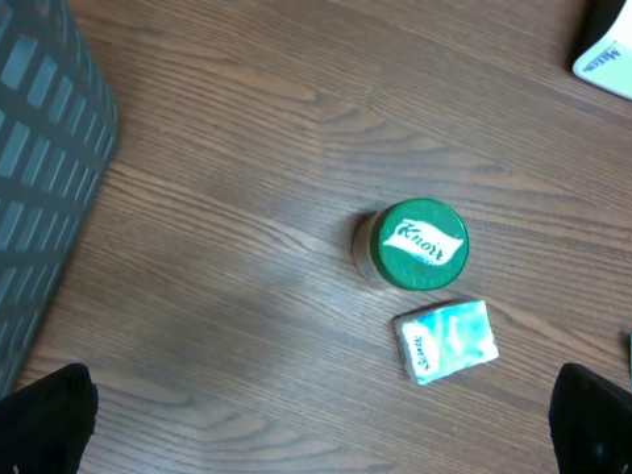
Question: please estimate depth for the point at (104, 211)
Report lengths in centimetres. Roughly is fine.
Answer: 35 cm

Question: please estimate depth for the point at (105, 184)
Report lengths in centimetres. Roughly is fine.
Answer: 36 cm

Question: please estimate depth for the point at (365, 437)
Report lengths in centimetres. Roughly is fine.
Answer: 37 cm

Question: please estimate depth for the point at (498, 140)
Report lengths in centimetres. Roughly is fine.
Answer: 40 cm

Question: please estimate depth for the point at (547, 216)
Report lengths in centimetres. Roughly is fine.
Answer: 40 cm

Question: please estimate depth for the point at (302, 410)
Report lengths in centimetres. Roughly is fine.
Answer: 36 cm

